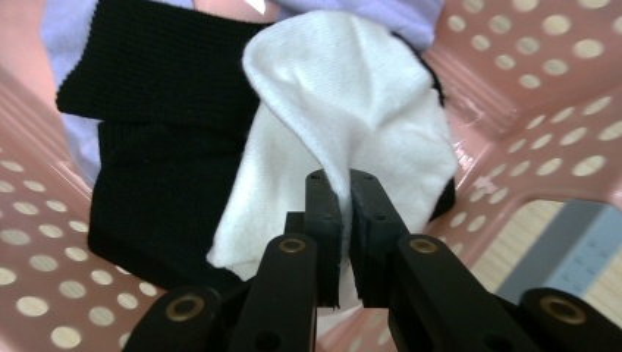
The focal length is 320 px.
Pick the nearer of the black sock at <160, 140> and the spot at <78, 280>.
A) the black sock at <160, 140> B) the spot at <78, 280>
B

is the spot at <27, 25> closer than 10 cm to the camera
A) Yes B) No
B

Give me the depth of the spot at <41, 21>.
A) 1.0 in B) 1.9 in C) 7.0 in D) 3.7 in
C

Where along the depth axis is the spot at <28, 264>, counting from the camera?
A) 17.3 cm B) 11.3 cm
B

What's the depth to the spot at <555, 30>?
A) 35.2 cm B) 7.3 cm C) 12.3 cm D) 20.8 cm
C

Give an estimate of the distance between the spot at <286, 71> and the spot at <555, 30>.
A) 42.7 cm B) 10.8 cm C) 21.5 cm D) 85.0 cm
B

